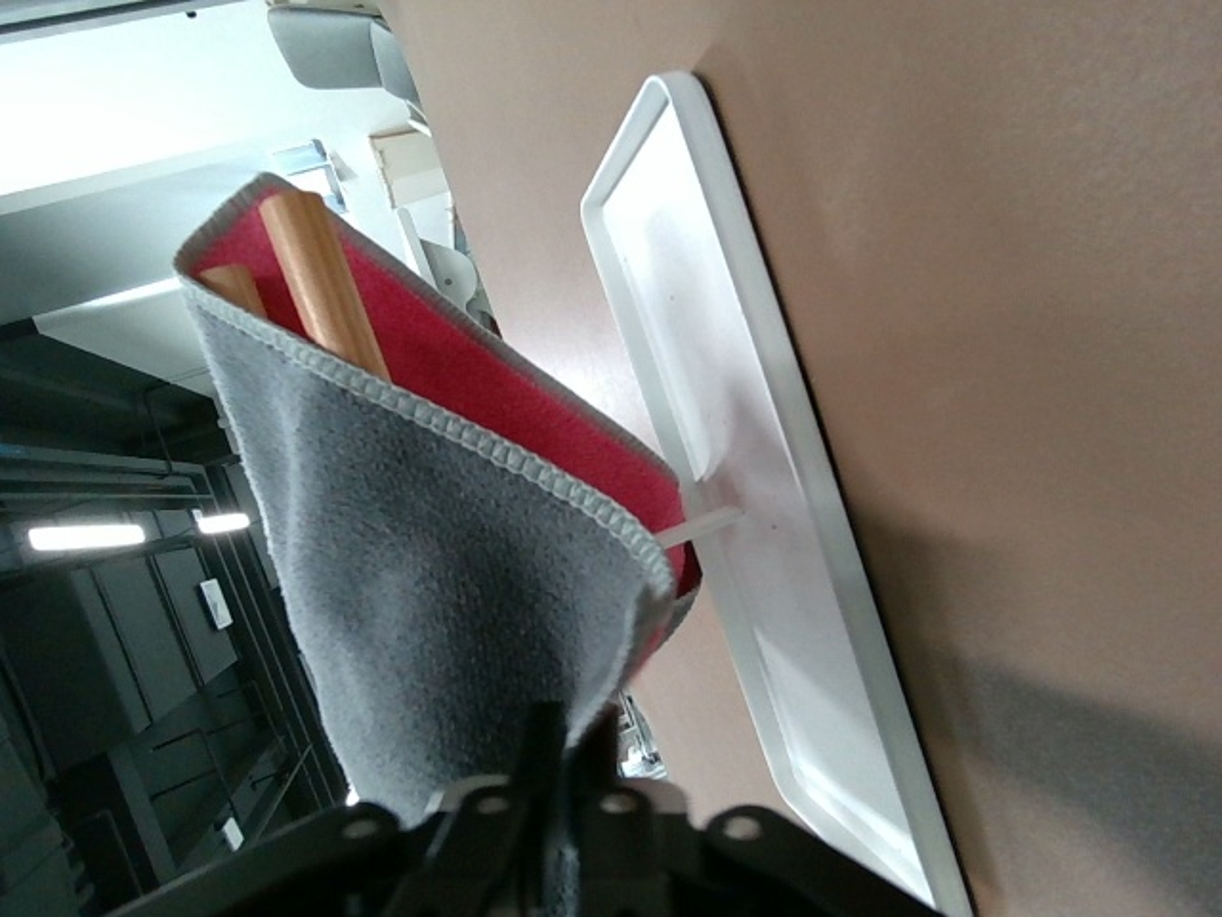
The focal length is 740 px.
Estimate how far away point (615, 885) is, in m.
0.091
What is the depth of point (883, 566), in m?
0.168
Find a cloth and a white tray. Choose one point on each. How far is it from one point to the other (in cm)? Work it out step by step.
Cloth: at (461, 516), depth ≈ 16.3 cm
White tray: at (663, 211), depth ≈ 21.0 cm
Gap in the image plane ≈ 9.6 cm
Depth gap = 21.0 - 16.3 = 4.7 cm
Straight-line distance = √(gap in the image plane² + depth gap²) = √(9.6² + 4.7²) = 10.7 cm
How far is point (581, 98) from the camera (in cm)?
24.4
